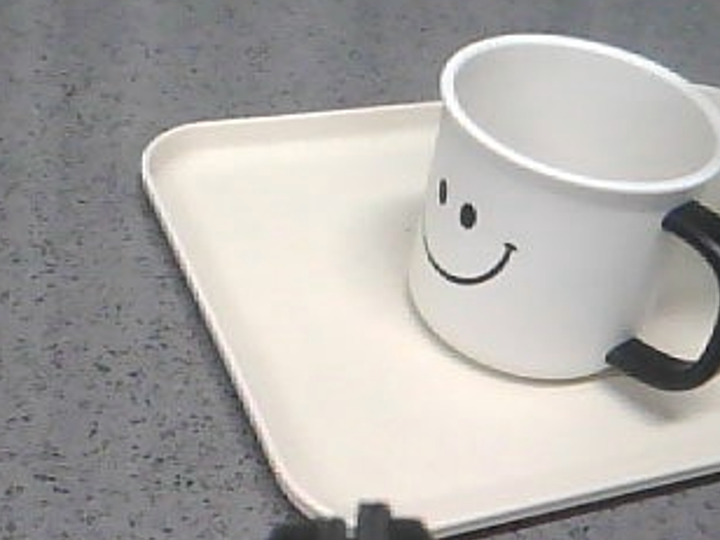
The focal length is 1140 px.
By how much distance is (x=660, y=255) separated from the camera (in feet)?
1.184

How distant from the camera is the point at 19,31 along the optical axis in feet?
1.734

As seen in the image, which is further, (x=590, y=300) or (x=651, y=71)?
(x=651, y=71)

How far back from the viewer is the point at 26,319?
377 mm

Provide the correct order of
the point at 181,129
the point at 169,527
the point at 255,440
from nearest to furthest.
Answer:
the point at 169,527 → the point at 255,440 → the point at 181,129

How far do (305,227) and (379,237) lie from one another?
0.029m

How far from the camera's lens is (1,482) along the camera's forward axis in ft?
1.058

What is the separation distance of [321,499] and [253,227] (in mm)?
136

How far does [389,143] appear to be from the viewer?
1.635ft

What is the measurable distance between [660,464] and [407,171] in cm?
17.4

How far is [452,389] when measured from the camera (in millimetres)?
379

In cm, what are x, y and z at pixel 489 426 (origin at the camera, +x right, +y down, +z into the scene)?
(4.2, 5.0, 36.7)

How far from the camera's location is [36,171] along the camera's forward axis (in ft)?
1.460

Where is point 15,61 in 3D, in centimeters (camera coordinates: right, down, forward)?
(-15.1, -9.1, 50.7)

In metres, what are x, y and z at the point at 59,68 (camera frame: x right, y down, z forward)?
(-0.132, -0.088, 0.508)

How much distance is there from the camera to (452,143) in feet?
1.168

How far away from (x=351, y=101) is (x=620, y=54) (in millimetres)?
160

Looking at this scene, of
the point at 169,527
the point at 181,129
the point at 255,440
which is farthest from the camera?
the point at 181,129

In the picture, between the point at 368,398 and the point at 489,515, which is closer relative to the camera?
the point at 489,515

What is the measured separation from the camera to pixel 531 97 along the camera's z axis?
1.337 feet

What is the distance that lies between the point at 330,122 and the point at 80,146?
0.342 ft

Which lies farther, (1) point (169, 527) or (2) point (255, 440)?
(2) point (255, 440)
